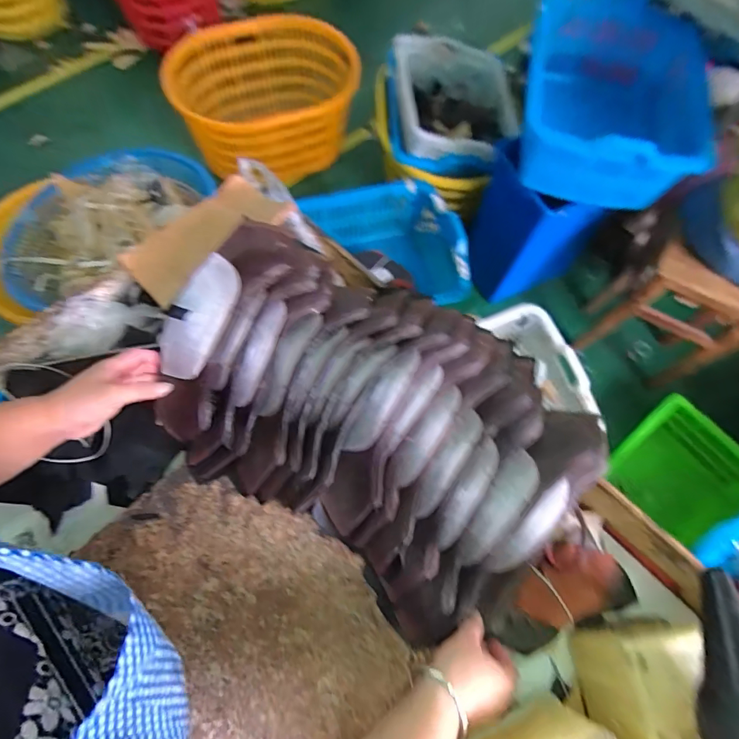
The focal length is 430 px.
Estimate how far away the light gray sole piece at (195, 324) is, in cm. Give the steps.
Edges: (226, 259), (167, 377)
Actual span ≈ 14.7 cm
Apparent span = sqrt((226 - 167)^2 + (377 - 259)^2) = 132 px
Distance from the camera = focal length * actual span / apparent span = 430 * 14.7 / 132 = 47.9 cm
